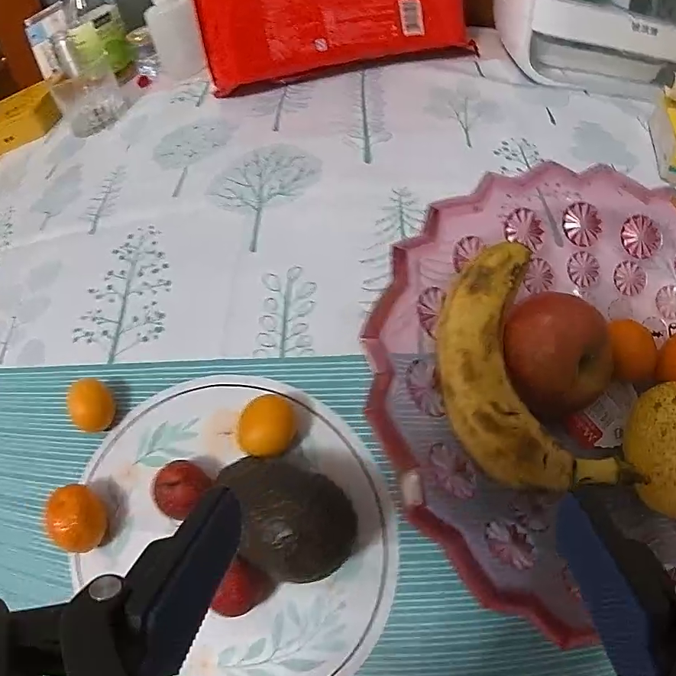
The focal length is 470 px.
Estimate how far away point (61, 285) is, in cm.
31.8
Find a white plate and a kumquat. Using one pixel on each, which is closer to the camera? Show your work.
White plate: at (274, 653), depth ≈ 20.7 cm
Kumquat: at (265, 425), depth ≈ 23.7 cm
Comparison: 20.7 < 23.7
Closer: white plate
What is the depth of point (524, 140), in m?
0.379
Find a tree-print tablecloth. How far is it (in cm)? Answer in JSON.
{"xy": [213, 218], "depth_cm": 34.0}
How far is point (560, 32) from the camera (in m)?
0.350
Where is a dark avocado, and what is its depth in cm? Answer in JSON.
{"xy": [292, 519], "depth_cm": 19.3}
